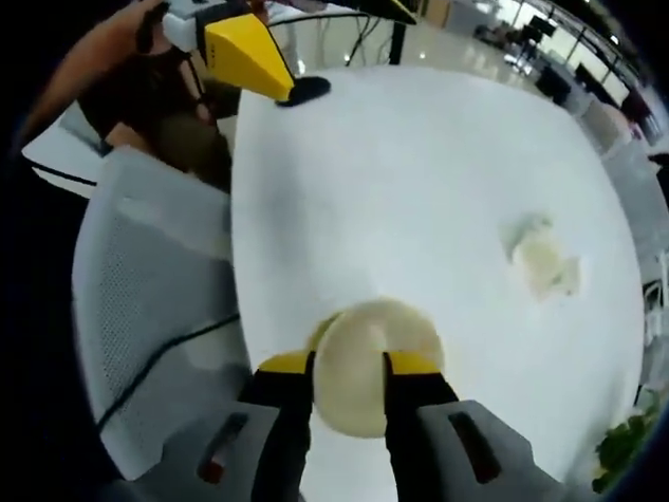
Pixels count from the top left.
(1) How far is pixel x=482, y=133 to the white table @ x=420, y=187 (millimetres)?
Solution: 210mm
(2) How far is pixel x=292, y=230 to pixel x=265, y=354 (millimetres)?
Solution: 140mm
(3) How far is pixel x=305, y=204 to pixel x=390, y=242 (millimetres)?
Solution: 108mm
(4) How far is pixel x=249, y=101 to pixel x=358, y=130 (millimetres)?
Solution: 230mm
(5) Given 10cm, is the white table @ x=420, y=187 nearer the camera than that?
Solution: no
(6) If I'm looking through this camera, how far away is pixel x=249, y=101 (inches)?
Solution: 13.3in
